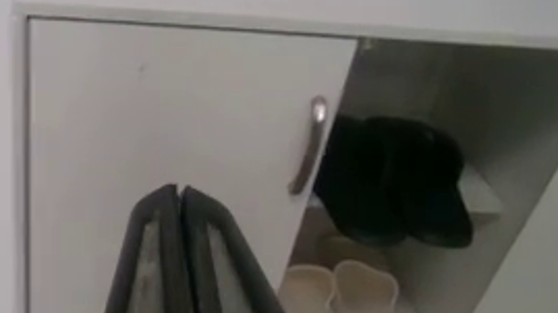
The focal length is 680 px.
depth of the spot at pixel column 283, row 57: 35.0 centimeters
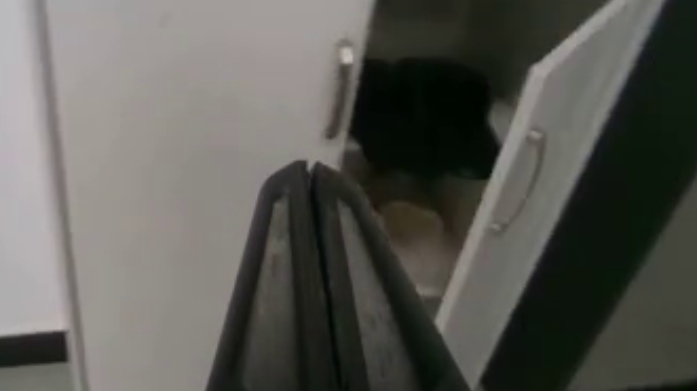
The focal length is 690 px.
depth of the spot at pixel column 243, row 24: 36.4 centimeters
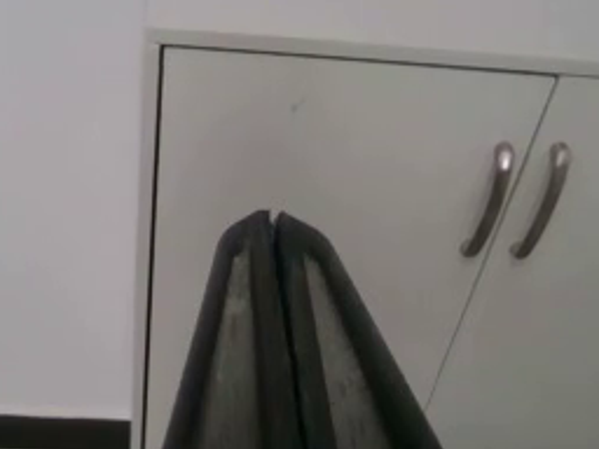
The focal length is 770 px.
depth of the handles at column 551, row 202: 36.3 centimeters
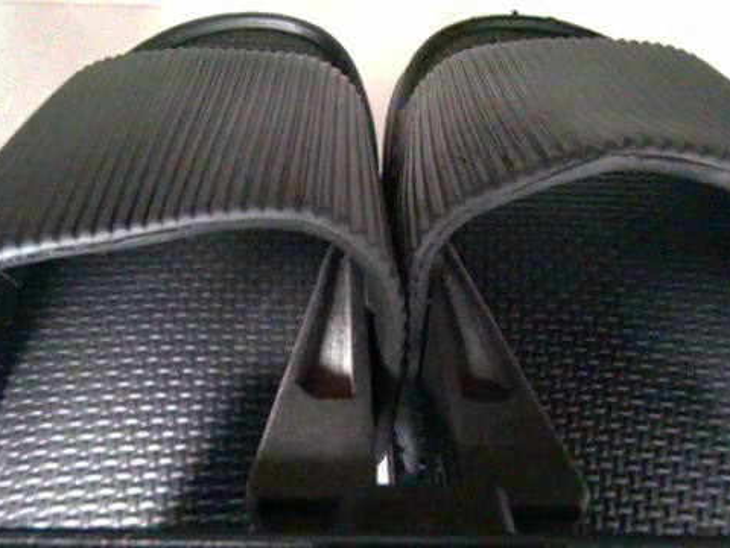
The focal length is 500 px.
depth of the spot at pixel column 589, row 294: 14.6 centimeters
